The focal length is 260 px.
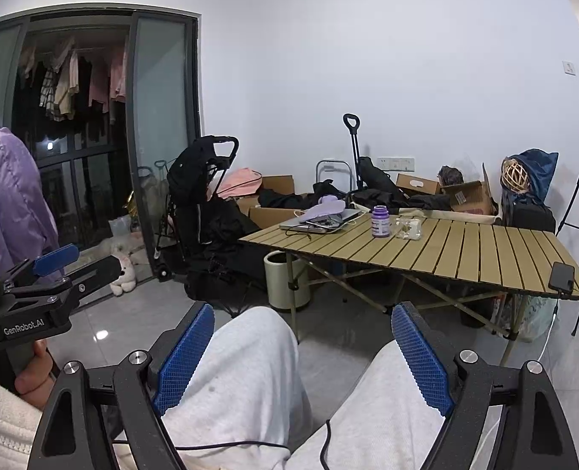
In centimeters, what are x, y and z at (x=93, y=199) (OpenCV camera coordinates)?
(-258.7, -44.6, 268.4)

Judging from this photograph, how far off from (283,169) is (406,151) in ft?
3.28

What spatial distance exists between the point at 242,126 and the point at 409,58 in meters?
1.54

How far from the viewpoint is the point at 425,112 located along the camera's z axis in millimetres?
1293

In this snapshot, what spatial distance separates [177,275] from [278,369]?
172.1 cm

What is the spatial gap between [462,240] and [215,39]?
2464 mm

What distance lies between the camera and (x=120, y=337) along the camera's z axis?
44.14 inches

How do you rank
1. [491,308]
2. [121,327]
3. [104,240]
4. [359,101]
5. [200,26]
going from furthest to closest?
[104,240]
[200,26]
[359,101]
[121,327]
[491,308]

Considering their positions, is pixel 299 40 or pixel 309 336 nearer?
pixel 309 336

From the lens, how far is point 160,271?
69.88 inches

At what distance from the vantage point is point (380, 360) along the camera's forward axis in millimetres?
336

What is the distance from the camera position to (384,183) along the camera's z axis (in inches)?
54.76

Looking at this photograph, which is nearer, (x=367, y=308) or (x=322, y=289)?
(x=367, y=308)

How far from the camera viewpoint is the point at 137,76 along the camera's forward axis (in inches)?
59.42

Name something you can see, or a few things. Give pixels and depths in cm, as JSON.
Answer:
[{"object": "table", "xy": [477, 249], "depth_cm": 61.1}]

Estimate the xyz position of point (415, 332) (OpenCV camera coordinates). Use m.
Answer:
(0.050, 0.039, 0.091)

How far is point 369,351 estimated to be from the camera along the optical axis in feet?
3.10

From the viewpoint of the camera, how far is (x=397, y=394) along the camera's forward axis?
253 mm
